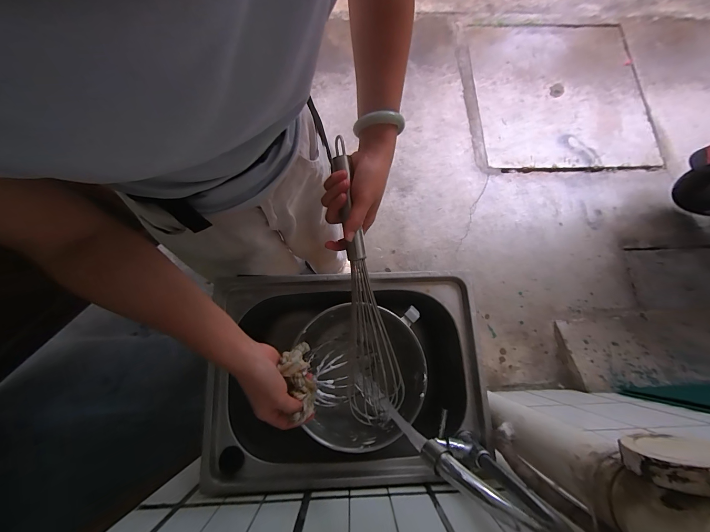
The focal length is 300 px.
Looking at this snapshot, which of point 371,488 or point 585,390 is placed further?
point 585,390

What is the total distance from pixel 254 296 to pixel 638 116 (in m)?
2.37

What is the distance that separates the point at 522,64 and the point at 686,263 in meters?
1.39

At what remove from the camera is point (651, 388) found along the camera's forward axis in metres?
1.19

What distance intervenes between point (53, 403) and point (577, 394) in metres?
2.16

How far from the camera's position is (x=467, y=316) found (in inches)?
22.17

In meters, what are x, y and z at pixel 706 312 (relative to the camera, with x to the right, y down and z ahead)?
(1.643, 0.217, 1.413)

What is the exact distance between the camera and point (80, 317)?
1.46 m

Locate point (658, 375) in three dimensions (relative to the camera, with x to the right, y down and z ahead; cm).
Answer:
(124.6, 44.8, 124.1)

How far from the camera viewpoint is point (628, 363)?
50.06 inches

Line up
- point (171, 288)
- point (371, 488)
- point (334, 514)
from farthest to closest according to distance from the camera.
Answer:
1. point (371, 488)
2. point (334, 514)
3. point (171, 288)

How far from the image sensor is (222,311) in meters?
0.37

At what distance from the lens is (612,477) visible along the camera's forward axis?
29.3 centimetres

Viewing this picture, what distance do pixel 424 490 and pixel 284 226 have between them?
521 mm

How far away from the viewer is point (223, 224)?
0.44 metres

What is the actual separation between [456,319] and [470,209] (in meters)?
1.08

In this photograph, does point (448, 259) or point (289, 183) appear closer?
point (289, 183)

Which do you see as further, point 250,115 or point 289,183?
point 289,183

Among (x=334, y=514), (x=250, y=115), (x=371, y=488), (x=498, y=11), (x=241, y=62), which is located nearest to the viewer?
(x=241, y=62)

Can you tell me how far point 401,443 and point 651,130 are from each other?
223.3 cm

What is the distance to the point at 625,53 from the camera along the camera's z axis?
1.86m

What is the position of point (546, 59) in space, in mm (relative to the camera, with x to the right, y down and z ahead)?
(1153, -1242, 1820)

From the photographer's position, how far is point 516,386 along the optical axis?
1.31 m
